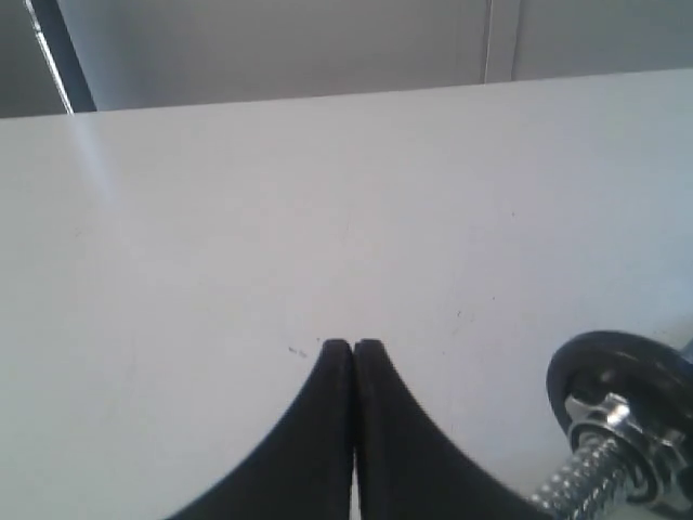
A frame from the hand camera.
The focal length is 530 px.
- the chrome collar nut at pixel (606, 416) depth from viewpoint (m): 0.20
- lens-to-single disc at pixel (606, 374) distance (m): 0.21
